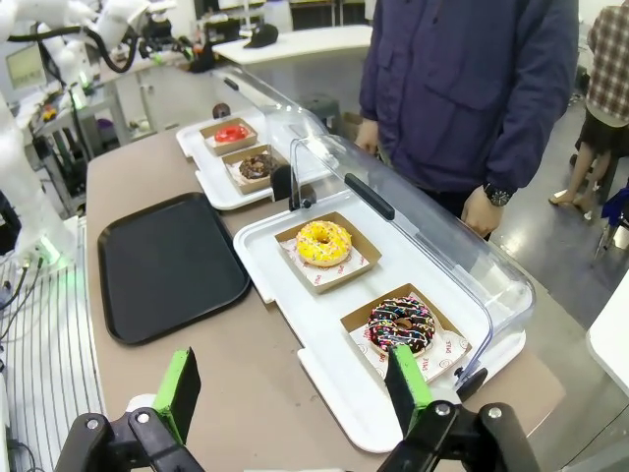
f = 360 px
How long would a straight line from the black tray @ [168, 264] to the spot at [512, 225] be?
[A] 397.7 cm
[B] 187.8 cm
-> B
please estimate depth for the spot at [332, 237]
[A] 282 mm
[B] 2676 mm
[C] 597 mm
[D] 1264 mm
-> C
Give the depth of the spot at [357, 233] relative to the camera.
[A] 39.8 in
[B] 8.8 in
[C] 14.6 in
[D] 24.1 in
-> D
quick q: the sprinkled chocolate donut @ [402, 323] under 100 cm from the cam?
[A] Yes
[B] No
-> A
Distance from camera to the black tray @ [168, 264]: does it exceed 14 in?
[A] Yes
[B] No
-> A
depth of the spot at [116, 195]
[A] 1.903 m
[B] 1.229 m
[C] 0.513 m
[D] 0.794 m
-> D
